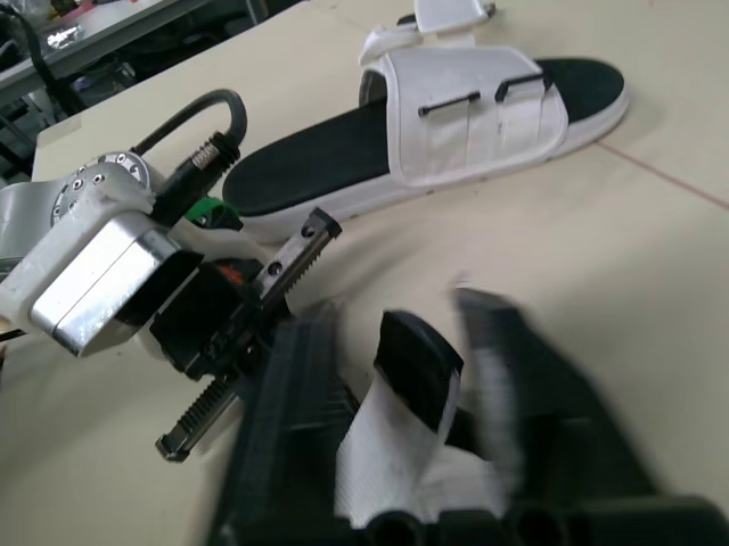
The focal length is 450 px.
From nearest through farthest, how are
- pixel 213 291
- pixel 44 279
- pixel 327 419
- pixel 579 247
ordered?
1. pixel 327 419
2. pixel 44 279
3. pixel 213 291
4. pixel 579 247

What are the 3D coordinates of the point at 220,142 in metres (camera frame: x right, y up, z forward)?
(-0.046, 0.041, 0.137)

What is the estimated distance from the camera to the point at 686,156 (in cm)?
25.8

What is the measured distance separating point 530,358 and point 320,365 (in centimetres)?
3.6

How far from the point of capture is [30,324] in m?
0.11

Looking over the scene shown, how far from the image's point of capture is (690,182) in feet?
0.80

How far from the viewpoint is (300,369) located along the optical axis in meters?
0.07

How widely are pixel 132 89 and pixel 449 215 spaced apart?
0.51m

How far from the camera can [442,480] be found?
0.14m

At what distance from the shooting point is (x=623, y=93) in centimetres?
27.4

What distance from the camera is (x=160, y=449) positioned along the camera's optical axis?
0.629ft

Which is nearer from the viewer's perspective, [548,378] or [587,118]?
[548,378]

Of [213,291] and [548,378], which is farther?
[213,291]

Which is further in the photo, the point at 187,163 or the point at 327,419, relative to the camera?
the point at 187,163

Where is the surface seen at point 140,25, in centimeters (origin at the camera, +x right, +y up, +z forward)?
(-51.0, 56.1, 97.7)

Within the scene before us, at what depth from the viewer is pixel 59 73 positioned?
0.95m

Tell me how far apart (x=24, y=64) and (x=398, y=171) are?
1.08m

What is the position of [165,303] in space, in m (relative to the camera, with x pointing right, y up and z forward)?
(-0.073, -0.010, 0.158)

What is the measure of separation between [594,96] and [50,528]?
15.05 inches

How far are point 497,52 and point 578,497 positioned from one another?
0.28m

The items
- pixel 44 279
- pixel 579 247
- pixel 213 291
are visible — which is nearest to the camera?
pixel 44 279

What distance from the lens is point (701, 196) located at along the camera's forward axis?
9.36 inches

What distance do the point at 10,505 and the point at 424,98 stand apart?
12.01 inches
